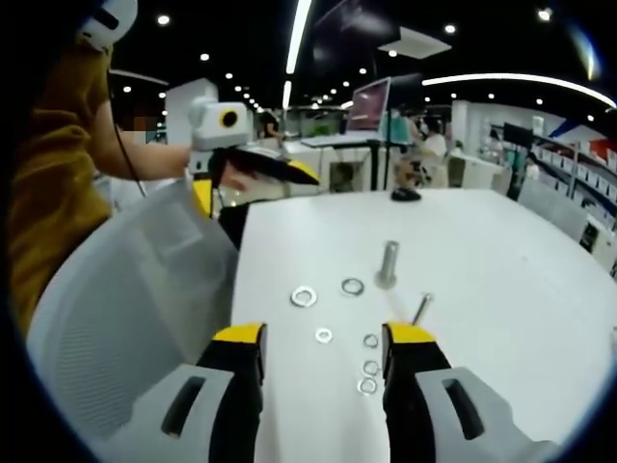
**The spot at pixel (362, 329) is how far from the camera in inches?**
8.3 inches

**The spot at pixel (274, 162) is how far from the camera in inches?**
10.2 inches

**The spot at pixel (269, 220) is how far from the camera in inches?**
18.8 inches

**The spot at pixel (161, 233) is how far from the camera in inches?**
10.2 inches

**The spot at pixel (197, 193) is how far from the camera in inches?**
7.1 inches

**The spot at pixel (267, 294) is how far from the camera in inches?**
10.4 inches

